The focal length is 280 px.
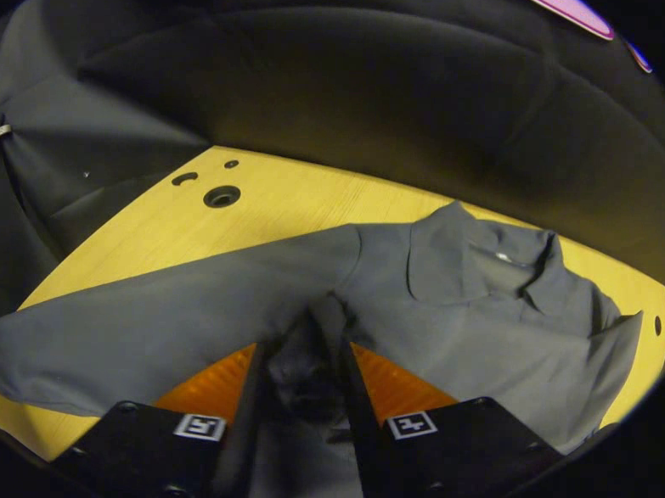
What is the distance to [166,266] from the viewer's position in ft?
0.867

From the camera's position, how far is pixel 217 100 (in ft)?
1.035

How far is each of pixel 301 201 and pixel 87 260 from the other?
1.050 feet

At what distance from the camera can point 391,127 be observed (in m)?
0.287

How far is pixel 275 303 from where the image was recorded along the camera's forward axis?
0.770ft

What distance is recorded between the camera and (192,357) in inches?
7.54

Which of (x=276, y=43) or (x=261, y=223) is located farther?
(x=261, y=223)

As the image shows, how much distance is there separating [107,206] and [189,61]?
0.379 metres

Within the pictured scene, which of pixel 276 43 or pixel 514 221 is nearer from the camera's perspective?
pixel 276 43

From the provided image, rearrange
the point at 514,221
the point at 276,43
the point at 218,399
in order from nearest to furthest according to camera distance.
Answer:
the point at 218,399 → the point at 276,43 → the point at 514,221

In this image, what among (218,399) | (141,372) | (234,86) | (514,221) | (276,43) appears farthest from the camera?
(514,221)

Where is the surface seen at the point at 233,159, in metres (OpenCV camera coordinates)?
(-0.171, -0.179, 0.429)

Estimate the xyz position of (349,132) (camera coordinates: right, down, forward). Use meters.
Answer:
(0.025, -0.167, 0.319)

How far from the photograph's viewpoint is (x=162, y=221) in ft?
1.031

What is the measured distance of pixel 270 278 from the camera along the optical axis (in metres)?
0.256

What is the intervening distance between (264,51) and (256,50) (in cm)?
1.1

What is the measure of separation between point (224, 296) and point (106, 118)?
0.442 meters

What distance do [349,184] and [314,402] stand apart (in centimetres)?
31.3

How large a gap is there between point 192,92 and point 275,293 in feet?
1.161

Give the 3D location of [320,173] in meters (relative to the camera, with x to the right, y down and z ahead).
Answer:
(-0.016, -0.129, 0.396)

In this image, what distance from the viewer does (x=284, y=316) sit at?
0.738 feet

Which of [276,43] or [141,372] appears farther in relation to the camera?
[276,43]

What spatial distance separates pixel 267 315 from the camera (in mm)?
225
